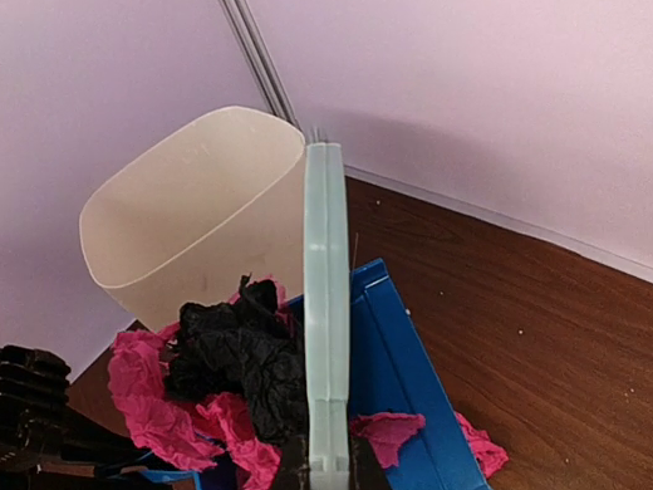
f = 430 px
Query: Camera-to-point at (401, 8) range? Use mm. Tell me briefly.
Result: Around 449 mm.
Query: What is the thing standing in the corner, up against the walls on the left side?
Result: It is an empty, cream-coloured bin.
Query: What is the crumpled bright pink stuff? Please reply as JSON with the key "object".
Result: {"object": "crumpled pink tissue paper"}
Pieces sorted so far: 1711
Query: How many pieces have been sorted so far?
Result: So far, 1711 pieces have been sorted.
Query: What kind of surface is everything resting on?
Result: A dark brown wood-look surface
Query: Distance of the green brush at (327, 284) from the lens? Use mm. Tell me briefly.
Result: That's 89 mm.
